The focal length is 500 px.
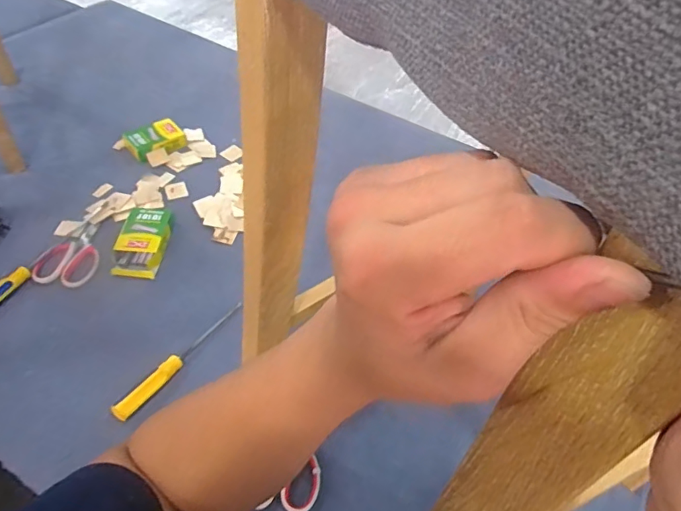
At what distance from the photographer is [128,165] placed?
3.659ft

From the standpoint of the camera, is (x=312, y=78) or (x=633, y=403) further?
(x=312, y=78)

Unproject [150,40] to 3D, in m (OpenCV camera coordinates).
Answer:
(-0.560, -0.634, 1.479)

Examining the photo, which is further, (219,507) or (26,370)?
(26,370)

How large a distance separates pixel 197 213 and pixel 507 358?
0.90 m

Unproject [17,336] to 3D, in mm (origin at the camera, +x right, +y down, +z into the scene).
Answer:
(-522, 131, 808)

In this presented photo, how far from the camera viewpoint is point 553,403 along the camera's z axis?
0.19m

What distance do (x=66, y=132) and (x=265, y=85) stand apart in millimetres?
992

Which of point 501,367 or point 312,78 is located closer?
point 501,367

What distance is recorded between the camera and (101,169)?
1.10 metres

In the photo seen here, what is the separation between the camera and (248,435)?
287 mm

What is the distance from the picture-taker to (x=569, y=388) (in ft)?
0.58

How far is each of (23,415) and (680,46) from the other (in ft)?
2.92

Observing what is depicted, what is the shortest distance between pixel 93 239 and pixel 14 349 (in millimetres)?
232

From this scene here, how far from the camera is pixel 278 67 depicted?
12.59 inches

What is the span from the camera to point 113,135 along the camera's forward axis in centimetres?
114.5

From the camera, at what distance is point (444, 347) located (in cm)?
17.0

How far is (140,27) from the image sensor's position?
154.0 centimetres

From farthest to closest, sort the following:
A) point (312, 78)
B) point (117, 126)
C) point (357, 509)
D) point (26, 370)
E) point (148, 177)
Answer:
1. point (117, 126)
2. point (148, 177)
3. point (26, 370)
4. point (357, 509)
5. point (312, 78)

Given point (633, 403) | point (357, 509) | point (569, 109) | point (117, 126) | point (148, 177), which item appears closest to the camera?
point (569, 109)

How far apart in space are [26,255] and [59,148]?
29.3 cm

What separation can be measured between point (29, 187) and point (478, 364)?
1.15 meters

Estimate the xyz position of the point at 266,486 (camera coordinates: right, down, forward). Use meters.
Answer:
(-0.050, 0.155, 0.338)
